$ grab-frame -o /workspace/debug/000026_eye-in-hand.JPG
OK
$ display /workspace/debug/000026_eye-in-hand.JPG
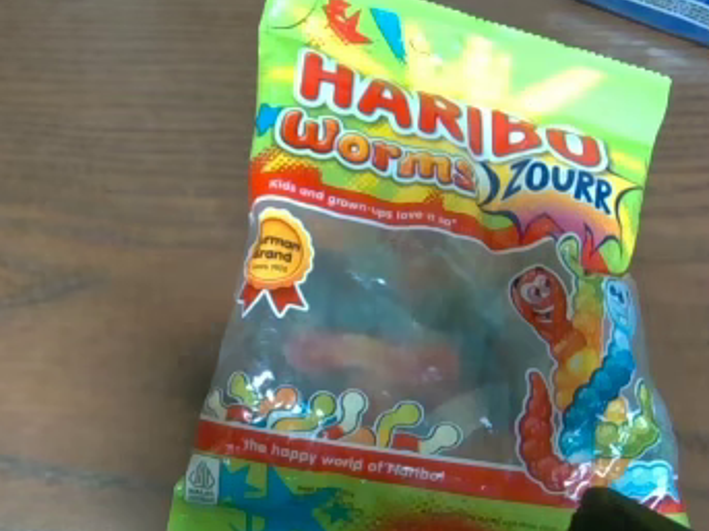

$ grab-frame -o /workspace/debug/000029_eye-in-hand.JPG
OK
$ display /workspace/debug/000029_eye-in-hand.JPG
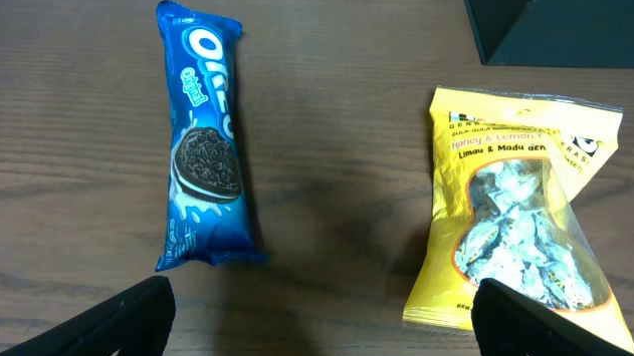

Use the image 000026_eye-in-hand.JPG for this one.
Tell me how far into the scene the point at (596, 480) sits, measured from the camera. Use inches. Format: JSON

{"answer_in": 7.2}

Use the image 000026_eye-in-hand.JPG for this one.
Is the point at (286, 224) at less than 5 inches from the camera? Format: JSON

{"answer": false}

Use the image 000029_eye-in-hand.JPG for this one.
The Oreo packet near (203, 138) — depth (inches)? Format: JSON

{"answer_in": 7.1}

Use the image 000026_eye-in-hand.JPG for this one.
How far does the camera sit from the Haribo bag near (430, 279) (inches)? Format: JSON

{"answer_in": 7.8}

